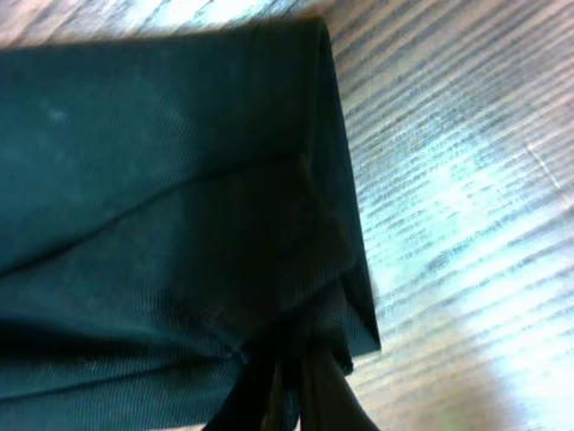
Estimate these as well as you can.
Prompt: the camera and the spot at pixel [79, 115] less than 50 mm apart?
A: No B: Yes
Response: A

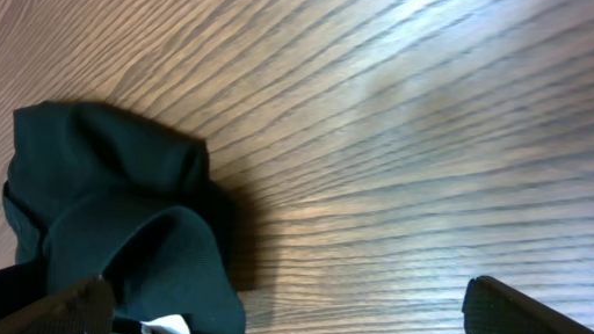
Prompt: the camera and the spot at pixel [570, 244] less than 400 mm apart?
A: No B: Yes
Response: B

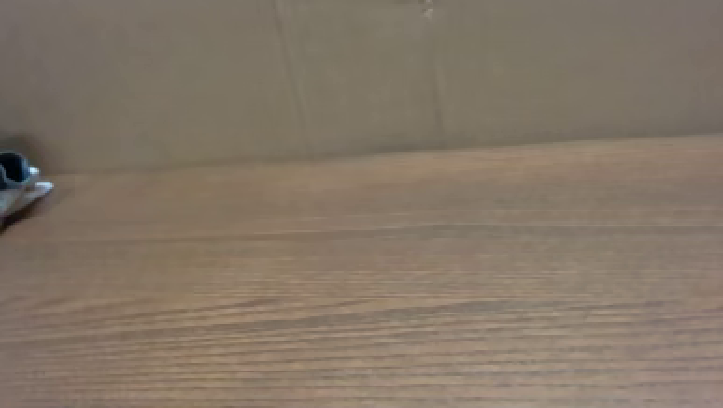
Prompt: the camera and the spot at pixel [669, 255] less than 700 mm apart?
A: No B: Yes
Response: B

